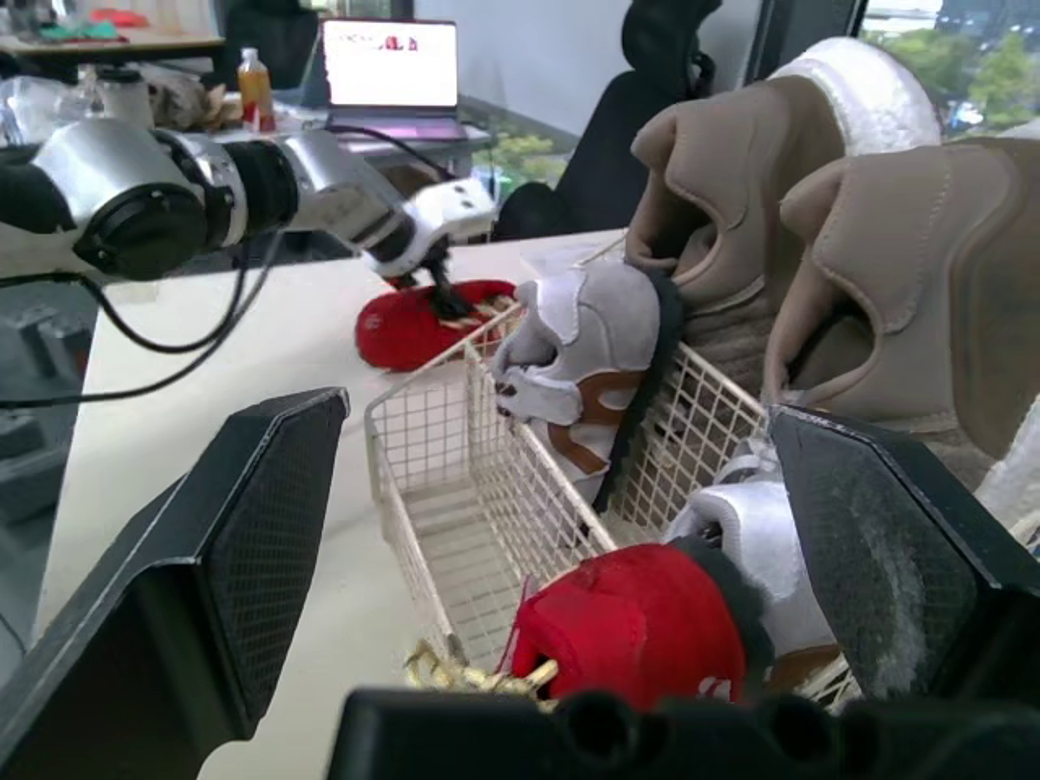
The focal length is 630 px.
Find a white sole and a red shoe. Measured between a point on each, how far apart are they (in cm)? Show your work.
White sole: at (883, 109), depth: about 24.4 cm
Red shoe: at (637, 626), depth: about 17.3 cm
Difference across the image: about 20.6 cm
Depth difference = 24.4 - 17.3 = 7.1 cm
Distance = sqrt(difference across the image^2 + depth difference^2) = sqrt(20.6^2 + 7.1^2) = 21.8 cm
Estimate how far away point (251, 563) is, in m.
0.067
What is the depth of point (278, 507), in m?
0.074
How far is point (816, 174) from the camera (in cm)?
20.5
